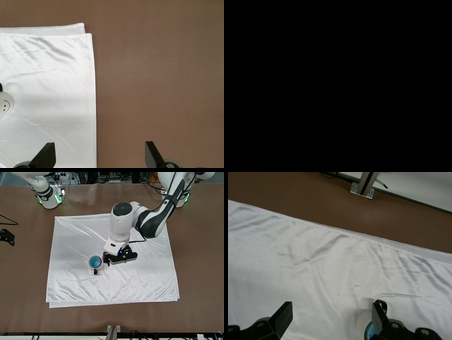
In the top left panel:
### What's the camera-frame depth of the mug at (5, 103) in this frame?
The range from the camera to the mug at (5, 103) is 51 centimeters.

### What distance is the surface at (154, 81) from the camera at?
The distance between the lens and the surface at (154, 81) is 59 centimeters.

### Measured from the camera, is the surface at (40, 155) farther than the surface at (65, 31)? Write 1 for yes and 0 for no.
0

